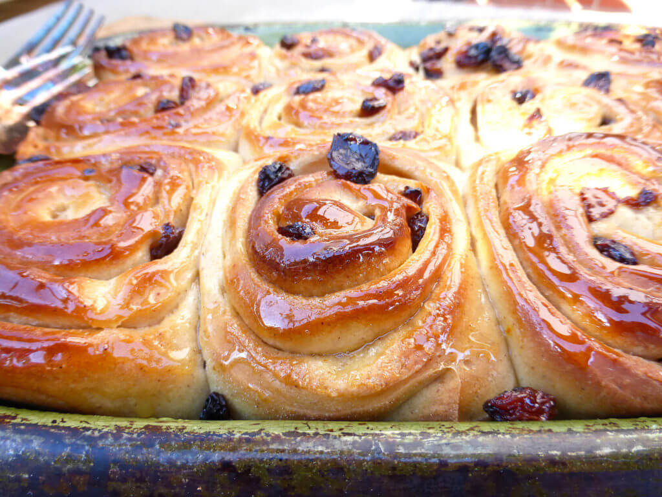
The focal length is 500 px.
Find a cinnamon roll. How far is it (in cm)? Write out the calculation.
Location: (346, 290)
Edge pixels: (216, 210), (507, 387)
Span in the image = sqrt((507 - 216)**2 + (387 - 210)**2) = 341 px
Physical span ~ 7.5 cm
Distance from the camera = focal length * physical span / span in the image = 500 * 7.5 / 341 = 11.0 cm
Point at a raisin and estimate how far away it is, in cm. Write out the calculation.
Location: (522, 406)
Edge pixels: (483, 406), (555, 405)
Span in the image = sqrt((555 - 483)**2 + (406 - 405)**2) = 72 px
Physical span ~ 1.5 cm
Distance from the camera = focal length * physical span / span in the image = 500 * 1.5 / 72 = 10.4 cm
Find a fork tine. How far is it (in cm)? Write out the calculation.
Location: (53, 83)
Edge pixels: (17, 103), (86, 63)
Span in the image = sqrt((86 - 17)**2 + (103 - 63)**2) = 80 px
Physical span ~ 3.4 cm
Distance from the camera = focal length * physical span / span in the image = 500 * 3.4 / 80 = 21.2 cm
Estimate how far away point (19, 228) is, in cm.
12.5
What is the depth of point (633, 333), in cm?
10.0
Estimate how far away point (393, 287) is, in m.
0.106
